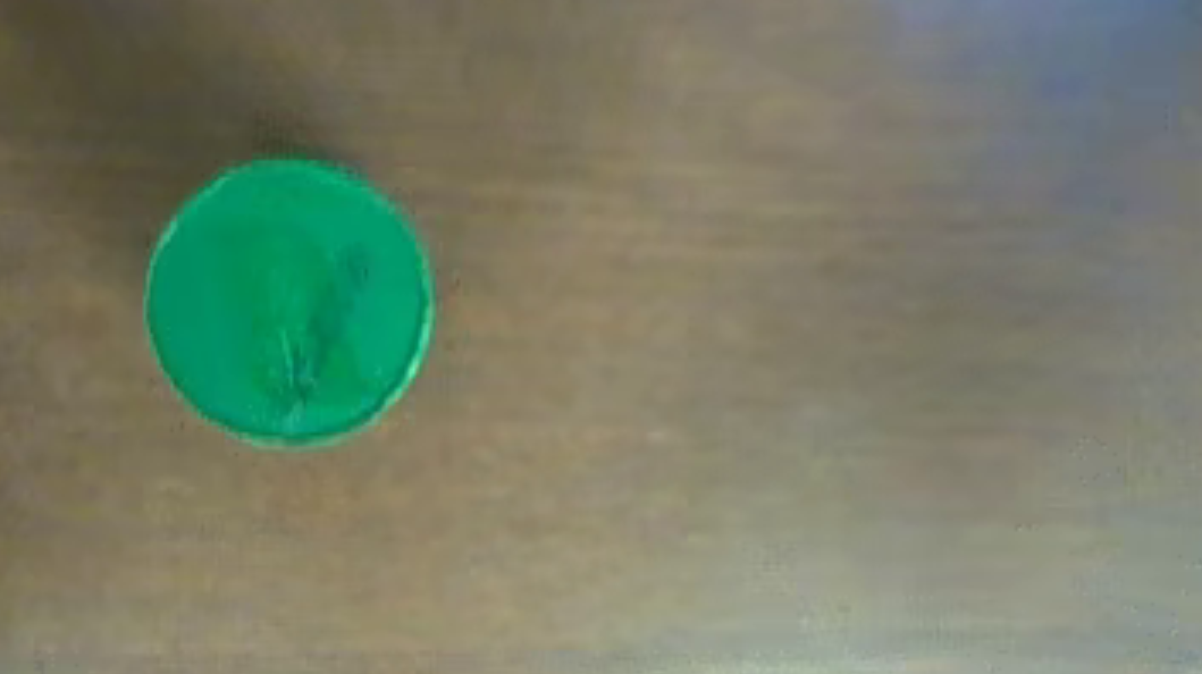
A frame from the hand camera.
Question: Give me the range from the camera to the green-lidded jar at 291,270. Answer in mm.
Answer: From where the picture was taken, the green-lidded jar at 291,270 is about 255 millimetres away.

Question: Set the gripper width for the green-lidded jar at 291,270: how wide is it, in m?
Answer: The estimated width of the green-lidded jar at 291,270 is 0.066 metres.

